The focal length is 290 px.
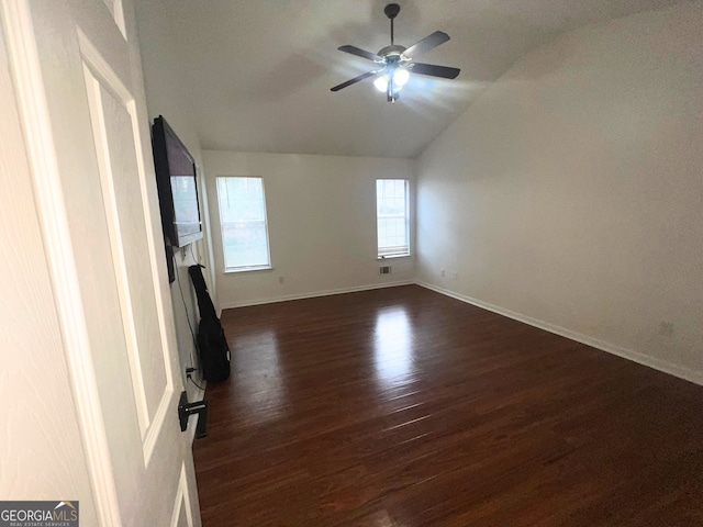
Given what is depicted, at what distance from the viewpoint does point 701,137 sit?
220cm

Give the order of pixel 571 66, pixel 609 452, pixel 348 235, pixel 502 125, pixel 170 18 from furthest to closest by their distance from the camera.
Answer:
pixel 348 235 → pixel 502 125 → pixel 571 66 → pixel 170 18 → pixel 609 452

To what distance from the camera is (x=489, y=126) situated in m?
3.90

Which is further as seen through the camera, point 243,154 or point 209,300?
point 243,154

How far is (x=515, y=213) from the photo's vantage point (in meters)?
3.69

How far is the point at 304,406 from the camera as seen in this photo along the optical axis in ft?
7.27

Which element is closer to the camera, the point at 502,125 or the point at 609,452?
the point at 609,452

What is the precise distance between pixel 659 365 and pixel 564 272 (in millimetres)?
1090

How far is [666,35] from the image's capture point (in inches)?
91.0

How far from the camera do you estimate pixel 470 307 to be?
14.1 feet

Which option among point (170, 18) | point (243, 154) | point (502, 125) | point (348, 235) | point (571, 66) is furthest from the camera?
point (348, 235)

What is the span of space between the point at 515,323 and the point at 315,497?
3.15m

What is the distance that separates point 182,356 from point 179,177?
1.17 metres

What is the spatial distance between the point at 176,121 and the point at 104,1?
2.03 metres

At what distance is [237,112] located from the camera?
11.7 ft

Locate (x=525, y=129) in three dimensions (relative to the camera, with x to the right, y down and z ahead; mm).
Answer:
(2039, -1576, 3443)

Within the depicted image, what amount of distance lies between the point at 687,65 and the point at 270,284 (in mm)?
5027

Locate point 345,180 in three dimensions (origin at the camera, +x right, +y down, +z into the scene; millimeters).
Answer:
(-104, -1426, 5055)

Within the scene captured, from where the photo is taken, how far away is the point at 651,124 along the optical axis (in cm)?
245

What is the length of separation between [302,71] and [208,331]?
8.98 ft

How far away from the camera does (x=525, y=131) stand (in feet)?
11.3

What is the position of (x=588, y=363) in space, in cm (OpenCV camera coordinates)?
(216, 92, 269)

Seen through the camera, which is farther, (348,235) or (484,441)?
(348,235)
